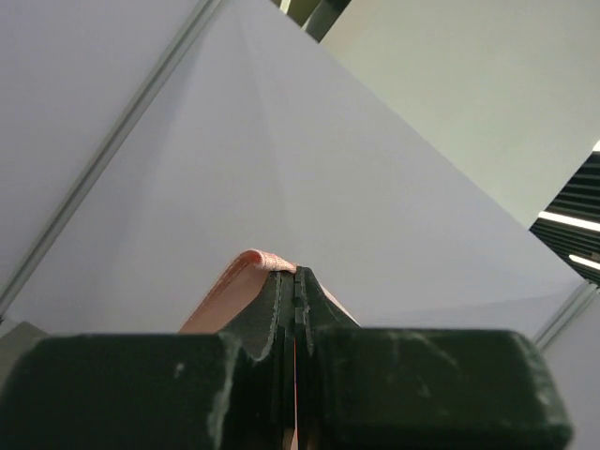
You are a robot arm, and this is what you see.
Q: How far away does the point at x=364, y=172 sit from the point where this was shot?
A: Approx. 855 mm.
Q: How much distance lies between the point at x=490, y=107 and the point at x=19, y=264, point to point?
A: Approx. 1292 mm.
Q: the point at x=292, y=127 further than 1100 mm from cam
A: No.
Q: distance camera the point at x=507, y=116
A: Approx. 1094 mm.
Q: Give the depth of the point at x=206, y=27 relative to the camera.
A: Approx. 759 mm.
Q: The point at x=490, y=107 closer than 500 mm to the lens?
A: No.
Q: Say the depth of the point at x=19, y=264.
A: Approx. 797 mm.
